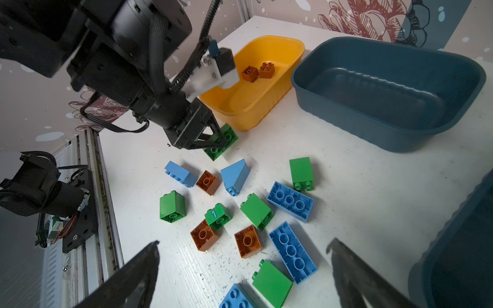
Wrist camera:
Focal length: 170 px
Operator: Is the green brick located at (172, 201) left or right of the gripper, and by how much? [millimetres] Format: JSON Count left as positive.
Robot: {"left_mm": 129}
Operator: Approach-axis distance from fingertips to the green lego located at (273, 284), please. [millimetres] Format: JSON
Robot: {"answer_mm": 56}
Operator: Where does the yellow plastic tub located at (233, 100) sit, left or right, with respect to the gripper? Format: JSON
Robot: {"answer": "left"}
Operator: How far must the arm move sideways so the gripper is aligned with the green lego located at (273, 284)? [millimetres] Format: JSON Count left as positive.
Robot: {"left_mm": -34}
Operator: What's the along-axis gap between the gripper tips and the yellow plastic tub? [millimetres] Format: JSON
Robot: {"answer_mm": 394}
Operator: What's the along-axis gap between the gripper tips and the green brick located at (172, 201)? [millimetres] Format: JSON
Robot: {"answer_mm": 179}
